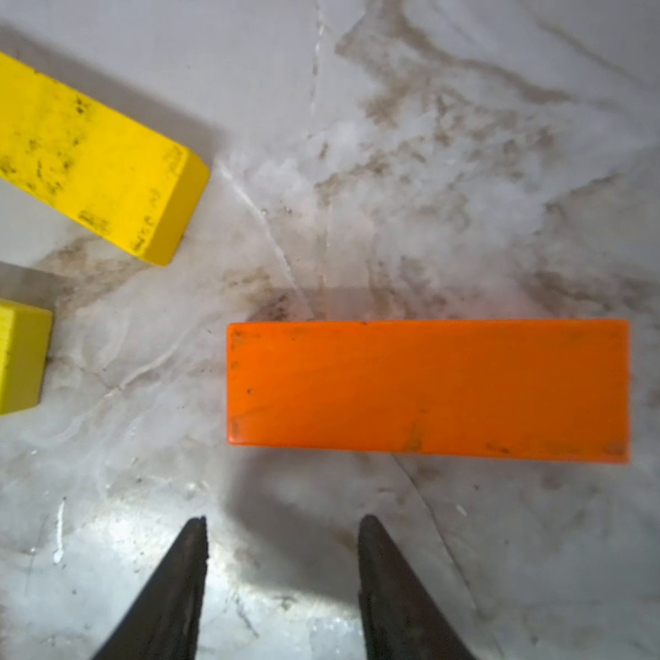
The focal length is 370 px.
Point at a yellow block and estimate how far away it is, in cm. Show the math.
Pixel: (99, 166)
Edges: (27, 191), (78, 93)
Size in the image = √((78 - 27)² + (191 - 93)²) = 110 px
Actual size ≈ 2.9 cm
Depth = focal length × actual size / size in the image = 370 × 2.9 / 110 = 9.8 cm
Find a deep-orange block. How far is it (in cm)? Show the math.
Pixel: (462, 388)
Edges: (227, 391), (628, 391)
Size in the image = 628 - 227 = 401 px
Actual size ≈ 8.7 cm
Depth = focal length × actual size / size in the image = 370 × 8.7 / 401 = 8.0 cm
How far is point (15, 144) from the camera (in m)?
0.105
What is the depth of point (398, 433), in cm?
8.5
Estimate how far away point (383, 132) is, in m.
0.100
